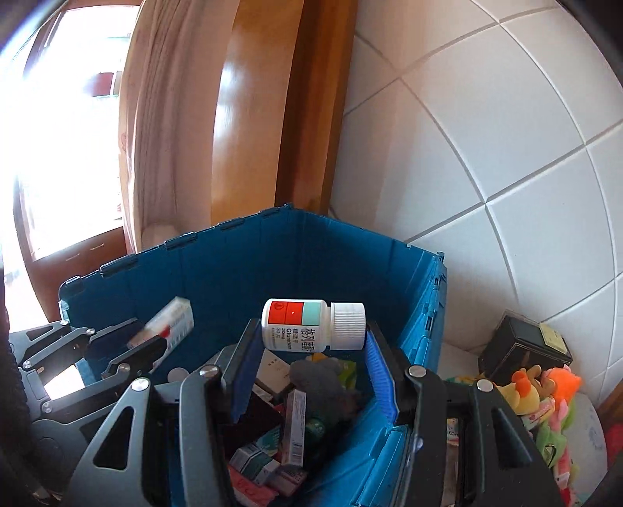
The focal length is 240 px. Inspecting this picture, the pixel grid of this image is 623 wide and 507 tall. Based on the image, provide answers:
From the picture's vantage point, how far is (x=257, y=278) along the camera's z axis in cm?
55.4

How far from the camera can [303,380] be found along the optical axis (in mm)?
400

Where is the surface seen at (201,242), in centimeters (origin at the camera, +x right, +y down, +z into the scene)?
(-19.4, -3.9, 39.3)

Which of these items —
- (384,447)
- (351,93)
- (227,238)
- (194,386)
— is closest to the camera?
(194,386)

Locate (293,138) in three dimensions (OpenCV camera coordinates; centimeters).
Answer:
(-4.9, -35.4, 60.8)

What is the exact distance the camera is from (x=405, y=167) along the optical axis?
1.905ft

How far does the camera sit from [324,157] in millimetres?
585

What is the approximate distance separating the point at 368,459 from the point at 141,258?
1.225 ft

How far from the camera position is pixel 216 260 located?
43.4 cm

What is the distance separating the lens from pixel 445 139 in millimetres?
495

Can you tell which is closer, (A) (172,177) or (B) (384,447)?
(B) (384,447)

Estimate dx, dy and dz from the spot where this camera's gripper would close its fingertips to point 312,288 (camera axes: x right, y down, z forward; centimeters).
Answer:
(0.4, 3.1, 53.8)

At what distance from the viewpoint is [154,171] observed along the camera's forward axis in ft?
3.44

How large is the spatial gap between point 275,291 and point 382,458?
1.777 feet

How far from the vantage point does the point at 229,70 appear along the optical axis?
1.863 feet

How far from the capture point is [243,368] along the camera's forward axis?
0.08 m

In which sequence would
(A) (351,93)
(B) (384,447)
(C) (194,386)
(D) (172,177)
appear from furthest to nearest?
(D) (172,177)
(A) (351,93)
(B) (384,447)
(C) (194,386)

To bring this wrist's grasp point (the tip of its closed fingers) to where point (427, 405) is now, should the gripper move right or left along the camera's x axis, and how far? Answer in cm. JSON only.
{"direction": "right", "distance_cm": 3.5}

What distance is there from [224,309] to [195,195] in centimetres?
92.3

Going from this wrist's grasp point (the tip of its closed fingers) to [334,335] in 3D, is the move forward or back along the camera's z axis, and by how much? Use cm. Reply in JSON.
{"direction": "back", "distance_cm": 2.0}

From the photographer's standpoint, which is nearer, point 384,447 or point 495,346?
point 384,447

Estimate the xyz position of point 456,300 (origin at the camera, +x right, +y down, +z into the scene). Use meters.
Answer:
(0.437, 0.110, 0.619)

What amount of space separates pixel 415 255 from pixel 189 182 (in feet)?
3.89

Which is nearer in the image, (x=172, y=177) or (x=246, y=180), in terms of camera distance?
(x=246, y=180)

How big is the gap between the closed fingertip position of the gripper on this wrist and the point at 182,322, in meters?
0.13

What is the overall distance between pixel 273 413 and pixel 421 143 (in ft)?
2.25

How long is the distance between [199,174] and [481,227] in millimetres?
1235
